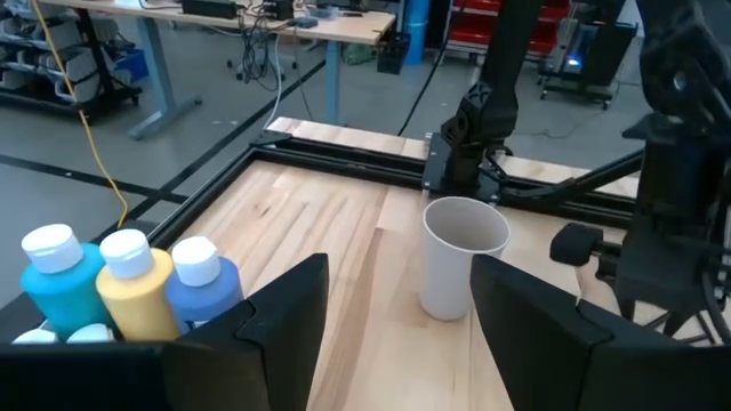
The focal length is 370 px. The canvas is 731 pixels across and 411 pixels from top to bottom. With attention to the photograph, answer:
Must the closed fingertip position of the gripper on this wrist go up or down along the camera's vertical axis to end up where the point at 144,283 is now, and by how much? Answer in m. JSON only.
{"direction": "down", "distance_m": 0.032}

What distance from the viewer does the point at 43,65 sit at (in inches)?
86.76

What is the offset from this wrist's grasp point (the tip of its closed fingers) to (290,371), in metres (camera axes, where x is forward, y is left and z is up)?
(-0.036, 0.026, -0.014)

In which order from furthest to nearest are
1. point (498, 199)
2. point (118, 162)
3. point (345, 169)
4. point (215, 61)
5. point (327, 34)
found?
point (215, 61)
point (118, 162)
point (327, 34)
point (345, 169)
point (498, 199)

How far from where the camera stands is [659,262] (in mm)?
290

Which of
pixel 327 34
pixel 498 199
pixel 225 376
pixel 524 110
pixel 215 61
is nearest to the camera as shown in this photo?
pixel 225 376

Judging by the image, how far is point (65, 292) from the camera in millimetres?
248

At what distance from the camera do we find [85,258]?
26.2 centimetres

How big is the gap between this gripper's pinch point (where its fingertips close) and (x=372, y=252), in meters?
0.38

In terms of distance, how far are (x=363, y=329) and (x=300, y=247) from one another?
0.489 ft

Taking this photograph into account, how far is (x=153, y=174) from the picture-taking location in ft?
6.70

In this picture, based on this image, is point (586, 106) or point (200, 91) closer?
point (200, 91)

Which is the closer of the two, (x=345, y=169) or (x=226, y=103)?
(x=345, y=169)

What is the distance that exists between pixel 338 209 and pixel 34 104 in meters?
2.85

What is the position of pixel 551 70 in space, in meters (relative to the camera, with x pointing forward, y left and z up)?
(3.706, -1.843, 1.400)

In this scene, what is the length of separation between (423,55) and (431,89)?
2.417 ft

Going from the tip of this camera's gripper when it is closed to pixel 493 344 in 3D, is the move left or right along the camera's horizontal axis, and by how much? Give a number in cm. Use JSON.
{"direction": "right", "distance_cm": 2.1}

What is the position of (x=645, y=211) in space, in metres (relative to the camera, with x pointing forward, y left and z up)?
(0.313, -0.237, -0.003)

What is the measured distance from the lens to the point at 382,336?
39.2 cm

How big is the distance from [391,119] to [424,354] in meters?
2.64

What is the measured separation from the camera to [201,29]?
4.40 meters

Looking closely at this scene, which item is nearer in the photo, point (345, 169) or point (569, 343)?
point (569, 343)

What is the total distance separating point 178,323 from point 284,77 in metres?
3.44

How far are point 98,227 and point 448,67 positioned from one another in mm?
3539

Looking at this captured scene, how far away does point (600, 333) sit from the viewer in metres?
0.06

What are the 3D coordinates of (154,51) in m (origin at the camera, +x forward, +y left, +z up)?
(2.357, 1.376, 1.010)

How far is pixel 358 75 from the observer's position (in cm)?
358.5
